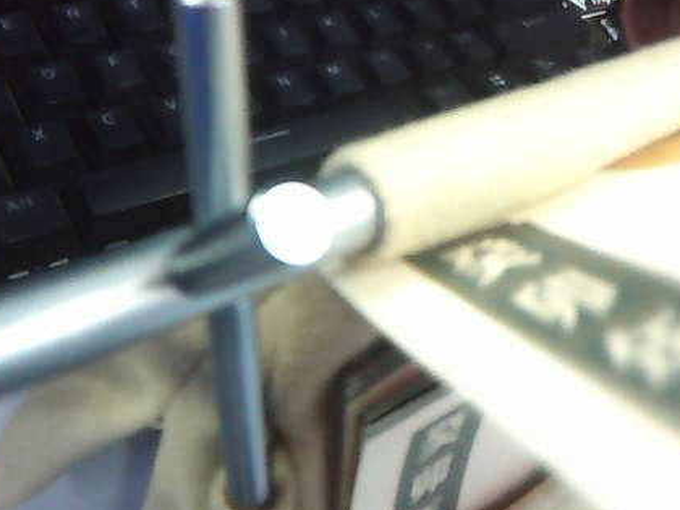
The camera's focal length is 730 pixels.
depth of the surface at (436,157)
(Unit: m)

Around 0.081 meters.

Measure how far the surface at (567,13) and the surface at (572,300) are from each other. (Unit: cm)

I get 22.8 centimeters.

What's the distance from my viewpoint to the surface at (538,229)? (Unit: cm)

8.7 centimeters from the camera.

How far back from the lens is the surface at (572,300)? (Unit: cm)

Somewhere near 8.1 centimeters.

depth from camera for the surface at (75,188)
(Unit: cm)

Close to 18.6 centimeters.

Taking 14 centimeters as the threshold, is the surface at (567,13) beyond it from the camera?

Yes.

